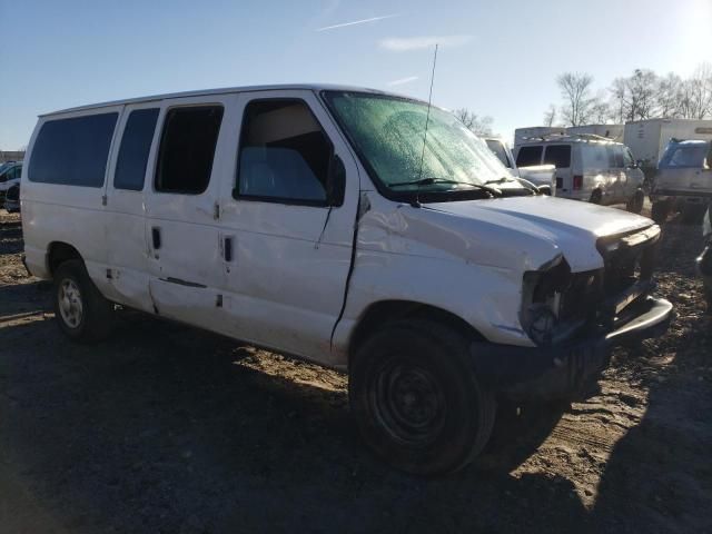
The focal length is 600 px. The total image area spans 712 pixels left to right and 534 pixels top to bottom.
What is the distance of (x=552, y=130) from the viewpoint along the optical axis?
27016mm

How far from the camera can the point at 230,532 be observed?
2879 mm

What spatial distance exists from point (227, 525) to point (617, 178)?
1575 cm

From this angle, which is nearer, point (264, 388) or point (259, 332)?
point (259, 332)

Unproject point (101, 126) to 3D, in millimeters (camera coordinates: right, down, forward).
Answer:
(-2218, -1228, 5215)

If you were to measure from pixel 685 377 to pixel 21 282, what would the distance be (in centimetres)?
868

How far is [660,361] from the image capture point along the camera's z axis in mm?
5156

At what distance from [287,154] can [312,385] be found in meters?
1.94

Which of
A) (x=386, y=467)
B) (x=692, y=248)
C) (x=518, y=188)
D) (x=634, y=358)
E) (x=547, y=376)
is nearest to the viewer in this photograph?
(x=547, y=376)

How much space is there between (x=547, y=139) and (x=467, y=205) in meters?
12.3

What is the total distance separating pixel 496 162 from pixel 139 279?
2.93 m

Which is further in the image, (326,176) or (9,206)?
(9,206)

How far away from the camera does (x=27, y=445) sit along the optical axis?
147 inches

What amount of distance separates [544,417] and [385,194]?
6.60 feet

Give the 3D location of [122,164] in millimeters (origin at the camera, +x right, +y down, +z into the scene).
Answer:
(-1901, -839, 4875)

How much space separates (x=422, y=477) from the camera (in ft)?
11.0

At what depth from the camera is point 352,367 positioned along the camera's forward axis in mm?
3510

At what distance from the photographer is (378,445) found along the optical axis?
3490mm

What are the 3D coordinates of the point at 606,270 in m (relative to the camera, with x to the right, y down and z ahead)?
(1.46, 0.02, 3.48)

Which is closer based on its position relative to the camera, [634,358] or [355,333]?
[355,333]

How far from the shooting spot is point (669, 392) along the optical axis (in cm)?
455

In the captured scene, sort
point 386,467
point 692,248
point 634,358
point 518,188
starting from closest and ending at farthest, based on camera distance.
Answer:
point 386,467, point 518,188, point 634,358, point 692,248

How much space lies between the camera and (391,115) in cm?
396
